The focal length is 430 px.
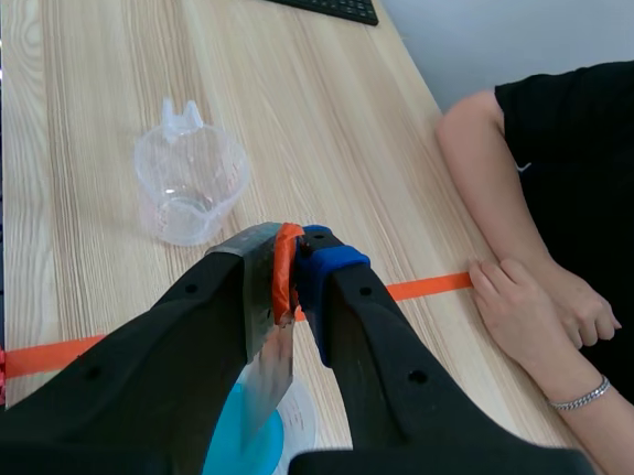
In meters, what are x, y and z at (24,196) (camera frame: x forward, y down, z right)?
(0.383, -0.036, -0.256)

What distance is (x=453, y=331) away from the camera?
490mm

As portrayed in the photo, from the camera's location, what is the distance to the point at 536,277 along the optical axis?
509mm

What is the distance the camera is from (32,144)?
16.13 inches

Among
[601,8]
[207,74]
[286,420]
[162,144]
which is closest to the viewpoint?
[286,420]

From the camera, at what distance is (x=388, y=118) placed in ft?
2.110

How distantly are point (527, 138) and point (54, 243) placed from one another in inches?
22.63

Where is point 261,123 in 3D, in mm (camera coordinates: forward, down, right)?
(539, -142, -68)

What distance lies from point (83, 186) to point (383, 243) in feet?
1.055

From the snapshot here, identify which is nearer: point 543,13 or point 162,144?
point 162,144

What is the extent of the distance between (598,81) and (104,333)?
62.6 cm

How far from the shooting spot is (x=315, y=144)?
0.555 metres

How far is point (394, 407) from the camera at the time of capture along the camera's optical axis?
61 mm

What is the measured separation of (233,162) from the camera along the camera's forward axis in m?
0.398

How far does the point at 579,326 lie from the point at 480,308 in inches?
5.04

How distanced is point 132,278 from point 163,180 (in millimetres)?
109

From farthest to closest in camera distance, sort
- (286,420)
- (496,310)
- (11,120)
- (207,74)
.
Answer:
(207,74), (496,310), (11,120), (286,420)

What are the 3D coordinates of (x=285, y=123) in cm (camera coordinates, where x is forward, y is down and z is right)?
(55.4, -14.6, -4.1)

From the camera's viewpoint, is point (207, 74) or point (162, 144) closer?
point (162, 144)

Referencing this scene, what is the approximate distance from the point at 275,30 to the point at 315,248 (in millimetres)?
623

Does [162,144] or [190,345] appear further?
[162,144]

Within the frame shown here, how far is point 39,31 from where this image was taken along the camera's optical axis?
47.6 centimetres

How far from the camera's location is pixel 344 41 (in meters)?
0.700
